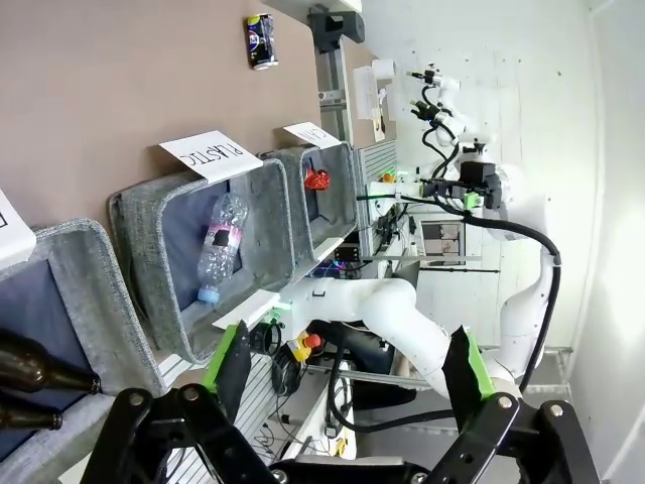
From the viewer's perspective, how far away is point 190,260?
1.745ft

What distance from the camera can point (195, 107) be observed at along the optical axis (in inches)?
20.77

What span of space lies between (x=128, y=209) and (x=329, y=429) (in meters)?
1.055

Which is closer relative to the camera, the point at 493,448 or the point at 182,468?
the point at 493,448

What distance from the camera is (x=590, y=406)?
2.488m

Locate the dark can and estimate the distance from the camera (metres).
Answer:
(260,41), 0.624 metres

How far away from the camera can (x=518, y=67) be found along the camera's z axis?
266.5 cm

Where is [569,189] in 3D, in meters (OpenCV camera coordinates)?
(2.262, -0.532, 2.785)

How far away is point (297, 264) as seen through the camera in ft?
2.335

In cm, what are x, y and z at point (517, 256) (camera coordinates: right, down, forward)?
(184.5, 8.8, 313.0)

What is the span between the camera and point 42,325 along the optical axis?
305mm

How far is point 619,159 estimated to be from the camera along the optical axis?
7.460 ft

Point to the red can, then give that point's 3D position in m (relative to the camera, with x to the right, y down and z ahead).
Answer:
(317, 180), at (-0.011, -0.157, 0.857)

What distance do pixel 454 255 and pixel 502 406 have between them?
9.458 feet

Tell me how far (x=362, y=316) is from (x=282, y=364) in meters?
0.349

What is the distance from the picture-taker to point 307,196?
88.9 centimetres

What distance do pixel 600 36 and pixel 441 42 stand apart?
5.086 feet

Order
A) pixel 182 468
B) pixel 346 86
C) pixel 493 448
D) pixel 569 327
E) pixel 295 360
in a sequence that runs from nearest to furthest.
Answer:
pixel 493 448
pixel 182 468
pixel 295 360
pixel 346 86
pixel 569 327

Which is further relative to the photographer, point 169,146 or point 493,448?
point 169,146
